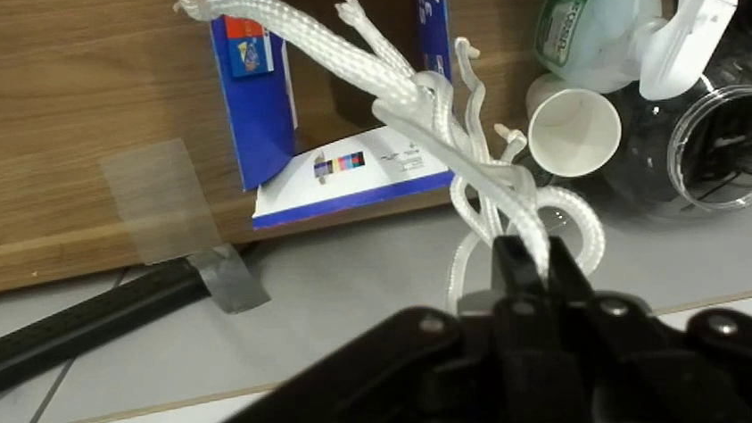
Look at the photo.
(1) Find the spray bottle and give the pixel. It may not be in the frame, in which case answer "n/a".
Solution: <597, 27>
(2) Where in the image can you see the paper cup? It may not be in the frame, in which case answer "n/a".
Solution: <574, 134>
